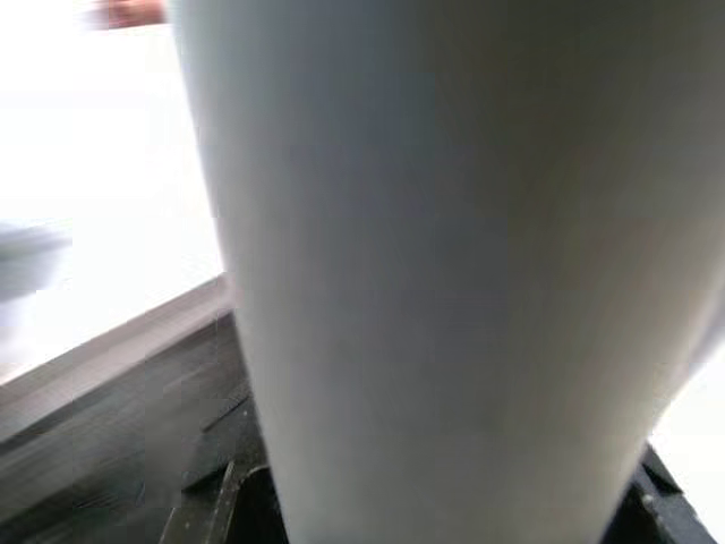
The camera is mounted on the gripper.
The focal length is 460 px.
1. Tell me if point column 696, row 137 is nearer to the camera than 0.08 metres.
yes
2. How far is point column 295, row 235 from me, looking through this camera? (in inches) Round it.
2 inches
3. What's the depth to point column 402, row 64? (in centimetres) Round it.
4 centimetres
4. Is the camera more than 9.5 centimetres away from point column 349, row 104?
no
